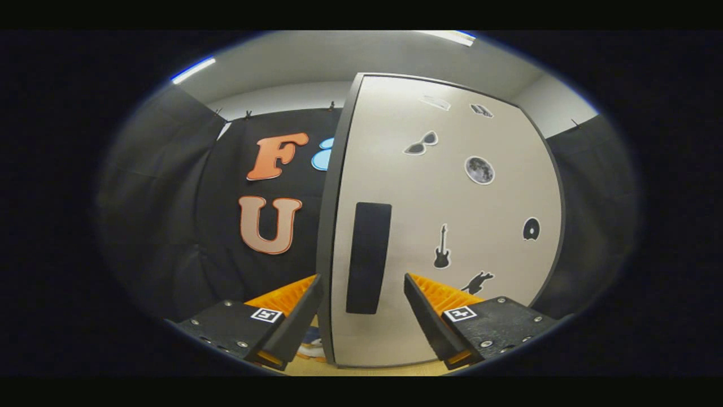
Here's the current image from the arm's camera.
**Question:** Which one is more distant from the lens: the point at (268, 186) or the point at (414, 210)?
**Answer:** the point at (268, 186)

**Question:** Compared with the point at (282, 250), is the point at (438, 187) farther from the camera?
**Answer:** no

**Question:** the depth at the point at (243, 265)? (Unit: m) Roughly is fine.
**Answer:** about 0.67 m

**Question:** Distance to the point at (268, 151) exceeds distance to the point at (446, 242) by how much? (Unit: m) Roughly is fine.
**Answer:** about 0.51 m

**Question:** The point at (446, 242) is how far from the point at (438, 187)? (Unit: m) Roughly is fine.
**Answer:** about 0.08 m

